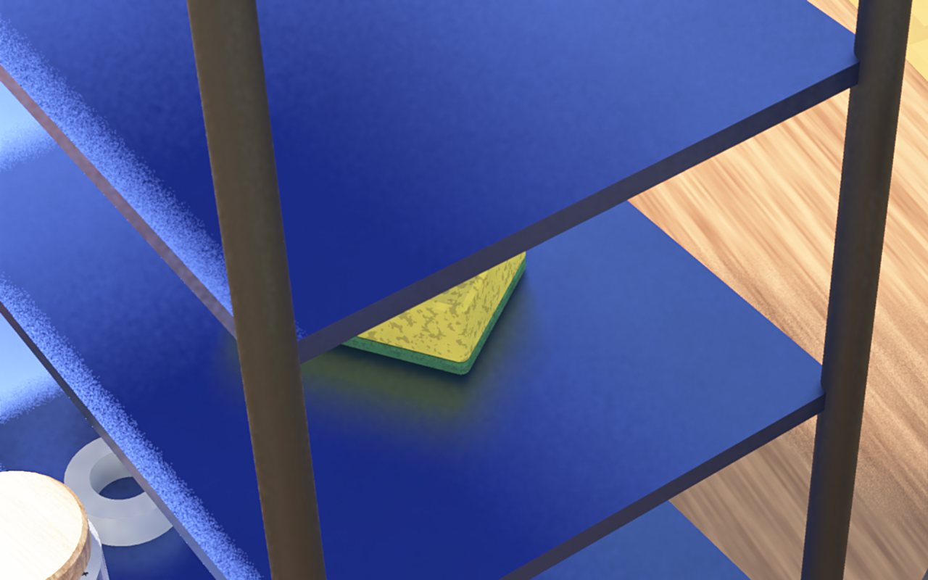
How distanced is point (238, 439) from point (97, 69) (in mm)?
169

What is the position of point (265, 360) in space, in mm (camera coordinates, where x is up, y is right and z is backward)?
(-21, -59, -675)

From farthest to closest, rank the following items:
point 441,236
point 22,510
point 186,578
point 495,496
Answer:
point 186,578 > point 22,510 > point 495,496 > point 441,236

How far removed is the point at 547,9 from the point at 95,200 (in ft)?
0.89

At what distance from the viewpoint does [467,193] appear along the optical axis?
29.01 inches

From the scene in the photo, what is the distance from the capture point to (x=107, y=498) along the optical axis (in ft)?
3.56

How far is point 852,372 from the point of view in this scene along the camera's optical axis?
0.88 m

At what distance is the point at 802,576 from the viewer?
974 millimetres

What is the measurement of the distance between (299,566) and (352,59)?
179 millimetres

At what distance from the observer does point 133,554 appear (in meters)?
1.06

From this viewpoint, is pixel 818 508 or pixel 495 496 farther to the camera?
pixel 818 508

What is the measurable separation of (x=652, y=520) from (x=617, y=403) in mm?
183

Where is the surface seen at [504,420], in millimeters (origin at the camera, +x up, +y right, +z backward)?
(-51, 16, -887)

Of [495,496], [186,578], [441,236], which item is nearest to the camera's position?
[441,236]

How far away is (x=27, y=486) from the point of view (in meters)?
0.93

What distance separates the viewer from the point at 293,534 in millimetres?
729

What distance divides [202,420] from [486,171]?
0.675ft

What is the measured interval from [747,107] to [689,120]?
0.068ft

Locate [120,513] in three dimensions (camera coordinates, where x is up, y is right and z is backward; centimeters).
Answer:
(-10.4, -15.9, -105.1)

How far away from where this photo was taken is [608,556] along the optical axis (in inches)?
41.20

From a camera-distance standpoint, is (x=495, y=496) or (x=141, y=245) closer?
(x=495, y=496)

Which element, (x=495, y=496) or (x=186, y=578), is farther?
(x=186, y=578)

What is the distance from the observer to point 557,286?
0.94 meters
